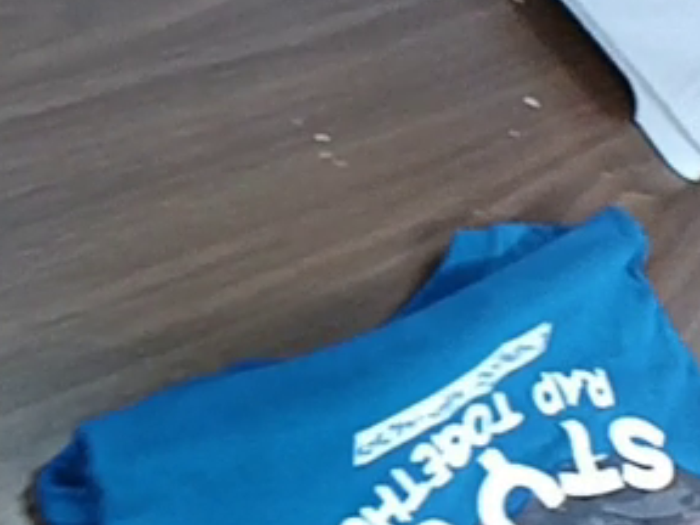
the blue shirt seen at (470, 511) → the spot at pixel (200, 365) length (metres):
0.10
